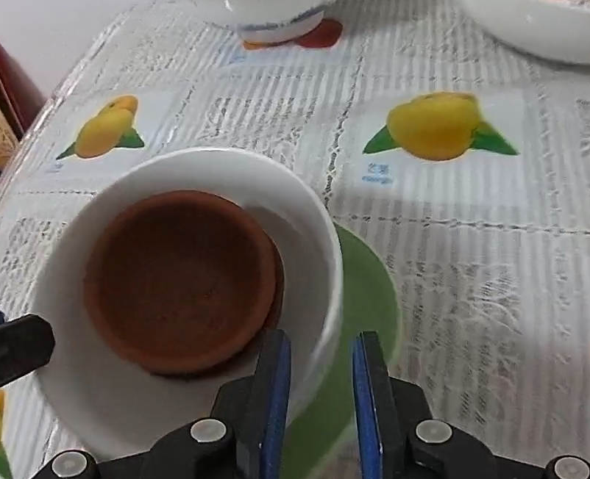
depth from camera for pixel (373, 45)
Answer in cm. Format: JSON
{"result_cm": 31.6}

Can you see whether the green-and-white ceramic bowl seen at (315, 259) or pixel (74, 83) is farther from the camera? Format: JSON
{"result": "pixel (74, 83)"}

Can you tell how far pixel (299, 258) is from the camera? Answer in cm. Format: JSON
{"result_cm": 16.7}

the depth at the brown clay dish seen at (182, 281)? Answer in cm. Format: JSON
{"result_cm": 17.3}

